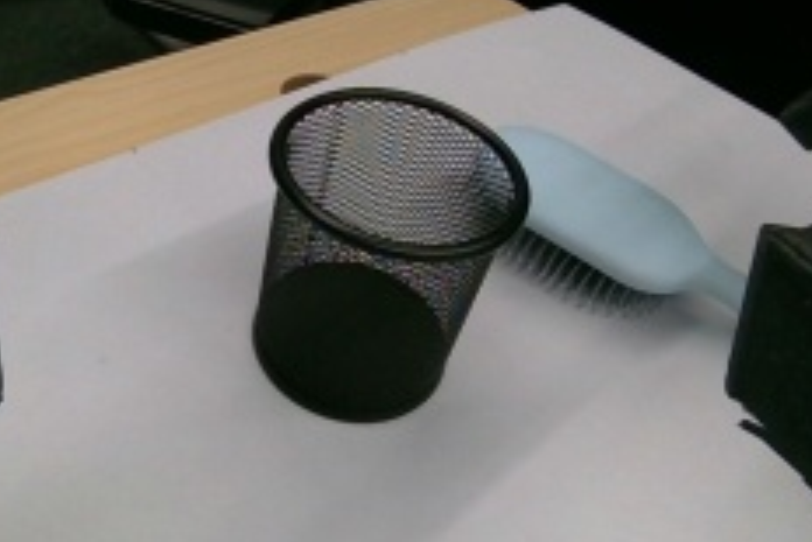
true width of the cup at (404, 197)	3.0 inches
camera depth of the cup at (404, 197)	12.1 inches
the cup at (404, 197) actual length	5.0 inches
